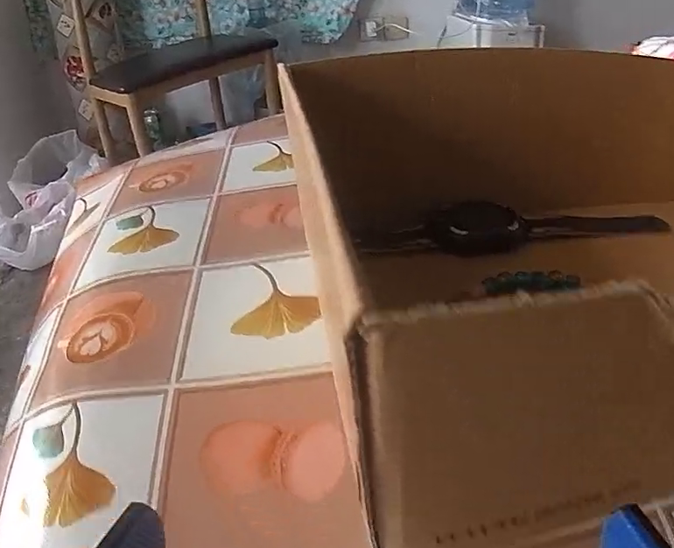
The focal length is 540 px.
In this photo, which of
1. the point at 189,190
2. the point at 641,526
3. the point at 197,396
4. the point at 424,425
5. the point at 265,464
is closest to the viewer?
the point at 641,526

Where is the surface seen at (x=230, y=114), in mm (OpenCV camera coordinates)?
(-330, -502, 1603)

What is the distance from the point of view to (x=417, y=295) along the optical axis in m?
0.264

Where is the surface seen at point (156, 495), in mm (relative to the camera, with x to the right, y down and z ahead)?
(-72, 83, 188)

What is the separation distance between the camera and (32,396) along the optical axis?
0.247m

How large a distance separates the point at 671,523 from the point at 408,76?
0.760 feet

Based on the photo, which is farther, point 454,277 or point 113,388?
point 454,277

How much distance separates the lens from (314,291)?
28.4cm

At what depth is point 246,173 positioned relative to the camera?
41.8 cm

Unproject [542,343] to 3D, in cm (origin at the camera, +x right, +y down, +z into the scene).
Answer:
(3.9, 1.2, 9.6)

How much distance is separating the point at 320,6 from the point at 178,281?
5.224 ft

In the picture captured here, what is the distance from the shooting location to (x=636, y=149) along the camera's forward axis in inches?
11.70

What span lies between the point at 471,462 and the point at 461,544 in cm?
4.8

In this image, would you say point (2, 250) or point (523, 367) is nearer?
point (523, 367)

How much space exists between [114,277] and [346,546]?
0.737ft

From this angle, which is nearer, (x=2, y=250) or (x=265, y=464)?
(x=265, y=464)

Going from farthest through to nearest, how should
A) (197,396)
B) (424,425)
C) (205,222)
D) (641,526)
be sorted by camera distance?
1. (205,222)
2. (197,396)
3. (424,425)
4. (641,526)

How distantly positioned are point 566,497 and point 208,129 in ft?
5.694

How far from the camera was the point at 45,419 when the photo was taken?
8.90 inches

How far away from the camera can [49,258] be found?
1.198 meters

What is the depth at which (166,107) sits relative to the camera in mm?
1652

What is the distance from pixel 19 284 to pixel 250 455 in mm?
1243

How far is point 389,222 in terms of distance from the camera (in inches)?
11.86
